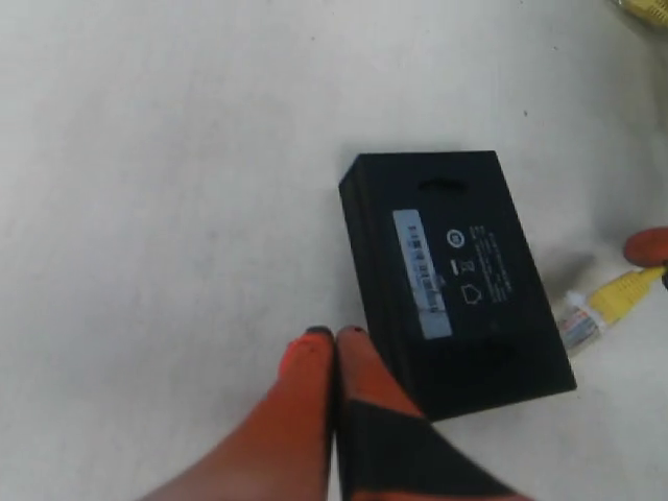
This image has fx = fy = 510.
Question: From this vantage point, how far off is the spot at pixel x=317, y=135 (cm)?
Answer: 18.8 cm or so.

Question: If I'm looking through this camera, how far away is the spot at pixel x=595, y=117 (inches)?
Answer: The depth is 9.4 in.

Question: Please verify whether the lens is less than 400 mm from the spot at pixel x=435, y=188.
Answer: yes

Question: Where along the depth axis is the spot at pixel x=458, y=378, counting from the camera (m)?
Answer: About 0.140 m from the camera.

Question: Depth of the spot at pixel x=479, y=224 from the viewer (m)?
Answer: The spot at pixel x=479, y=224 sits about 0.163 m away.

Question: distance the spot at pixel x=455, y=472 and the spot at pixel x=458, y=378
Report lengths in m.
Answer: Straight line: 0.076 m.

